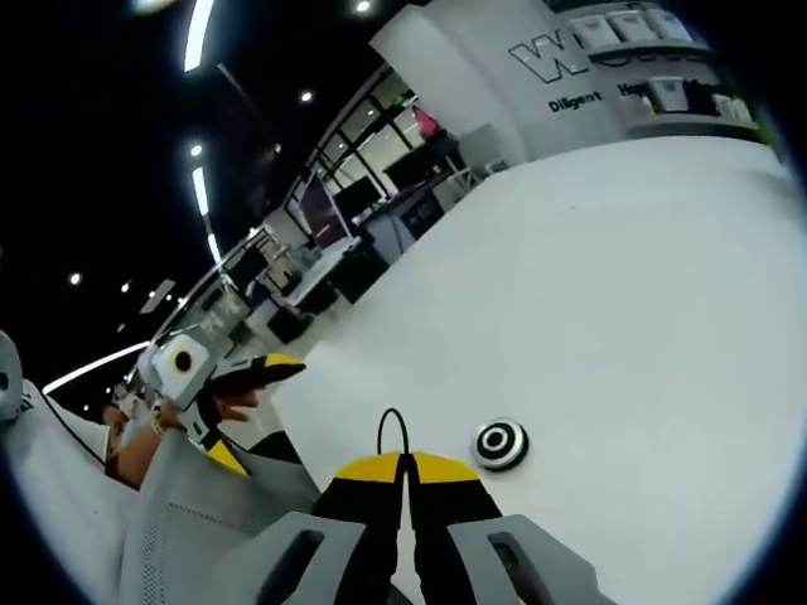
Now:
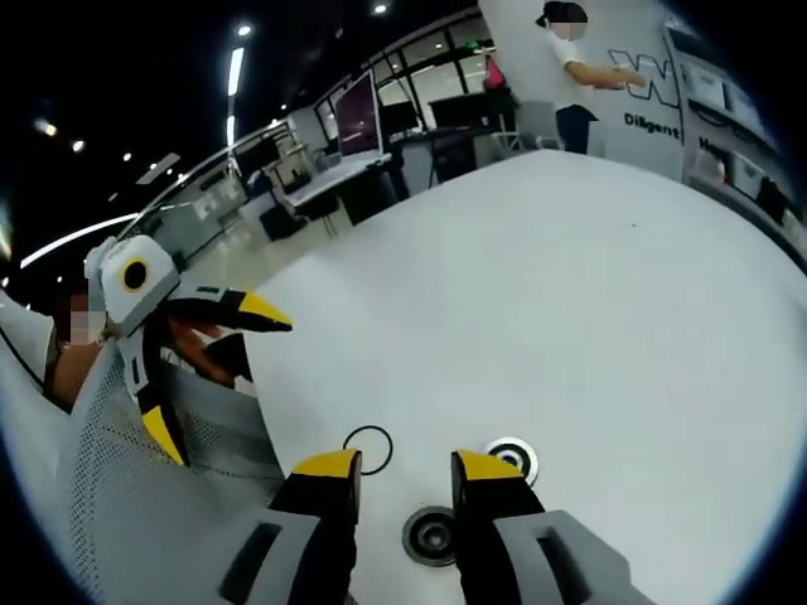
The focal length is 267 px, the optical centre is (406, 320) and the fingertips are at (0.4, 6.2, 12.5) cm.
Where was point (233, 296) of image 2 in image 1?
[259, 361]
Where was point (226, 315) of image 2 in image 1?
[256, 376]
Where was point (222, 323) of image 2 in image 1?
[255, 385]
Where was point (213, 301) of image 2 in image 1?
[245, 369]
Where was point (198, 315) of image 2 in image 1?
[236, 387]
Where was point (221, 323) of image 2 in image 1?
[255, 386]
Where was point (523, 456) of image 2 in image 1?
[508, 429]
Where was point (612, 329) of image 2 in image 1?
[569, 306]
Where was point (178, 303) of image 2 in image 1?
[219, 380]
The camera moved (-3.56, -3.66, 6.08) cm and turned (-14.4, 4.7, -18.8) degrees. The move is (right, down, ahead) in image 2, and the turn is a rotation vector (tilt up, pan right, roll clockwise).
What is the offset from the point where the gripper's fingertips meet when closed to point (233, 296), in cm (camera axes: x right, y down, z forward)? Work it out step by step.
In image 1: (259, 361)
Lens distortion: too large to triangulate
Estimated depth ≈ 18.8 cm
Right of the camera ≈ -14.4 cm
Down from the camera ≈ -2.0 cm
From the fingertips = (right, down, depth) − fingertips = (-14.4, -2.0, 18.8) − (0.4, 6.2, 12.5) = (-14.8, -8.2, 6.3) cm
If I closed now, would that point be between the fingertips? no
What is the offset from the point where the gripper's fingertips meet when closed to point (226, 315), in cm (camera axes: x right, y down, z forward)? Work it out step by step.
In image 1: (256, 376)
Lens distortion: too large to triangulate
Estimated depth ≈ 18.4 cm
Right of the camera ≈ -14.9 cm
Down from the camera ≈ -0.4 cm
From the fingertips = (right, down, depth) − fingertips = (-14.9, -0.4, 18.4) − (0.4, 6.2, 12.5) = (-15.3, -6.6, 5.9) cm
If I closed now, would that point be between the fingertips? no
